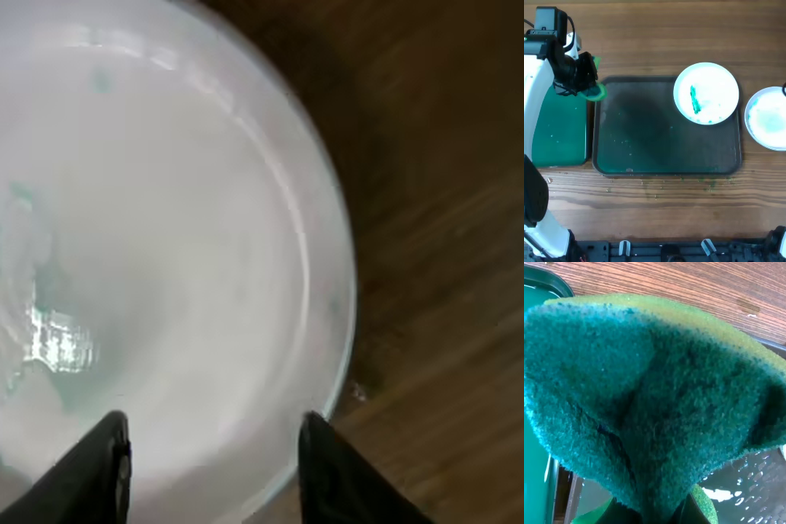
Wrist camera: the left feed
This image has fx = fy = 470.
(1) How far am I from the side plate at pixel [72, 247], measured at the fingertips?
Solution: about 9.3 cm
